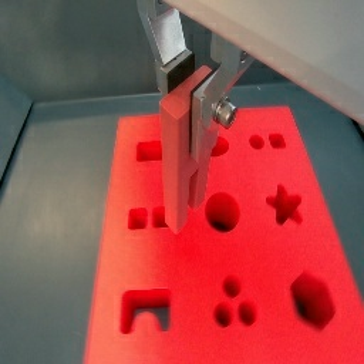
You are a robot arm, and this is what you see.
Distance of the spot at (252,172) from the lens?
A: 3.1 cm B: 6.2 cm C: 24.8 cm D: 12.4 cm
C
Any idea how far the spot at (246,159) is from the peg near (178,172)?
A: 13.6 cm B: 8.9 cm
A
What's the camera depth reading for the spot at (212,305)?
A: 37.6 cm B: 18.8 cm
B
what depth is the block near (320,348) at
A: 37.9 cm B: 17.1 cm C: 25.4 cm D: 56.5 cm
B
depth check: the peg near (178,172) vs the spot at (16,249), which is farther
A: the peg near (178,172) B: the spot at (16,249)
B
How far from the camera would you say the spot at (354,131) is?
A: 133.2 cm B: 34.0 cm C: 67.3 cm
B
